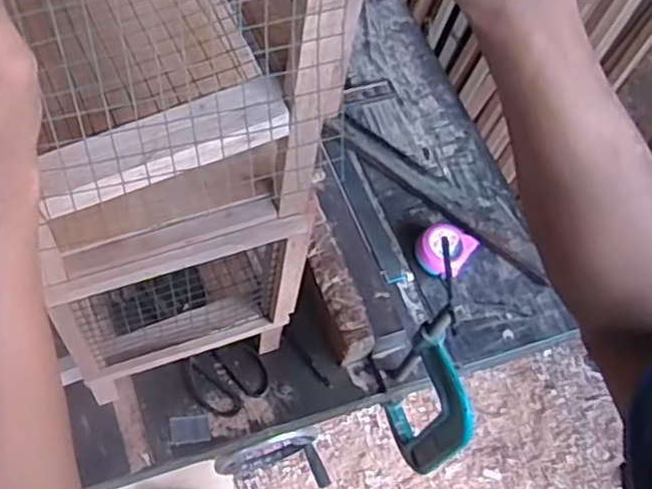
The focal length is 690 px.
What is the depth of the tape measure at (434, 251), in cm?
87.6
